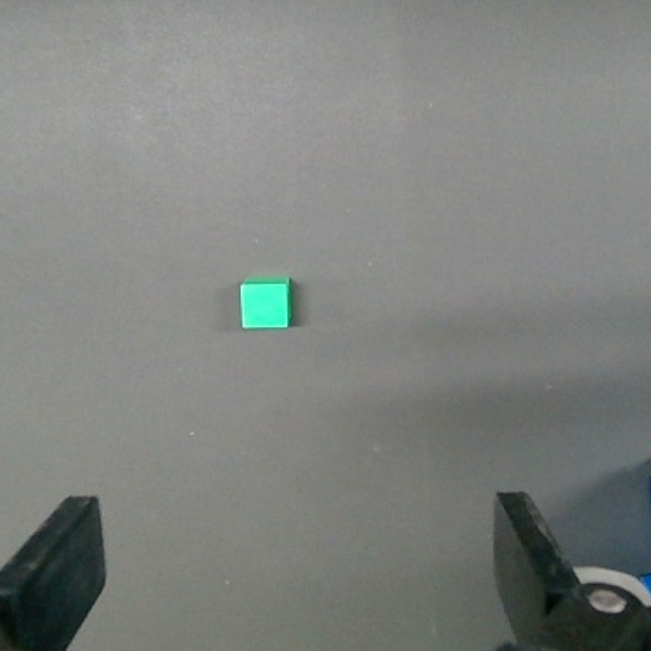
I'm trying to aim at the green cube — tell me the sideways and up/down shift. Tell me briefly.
Shift it 0.053 m left and 0.022 m up.

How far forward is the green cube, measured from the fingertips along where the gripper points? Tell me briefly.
Estimated 0.383 m.

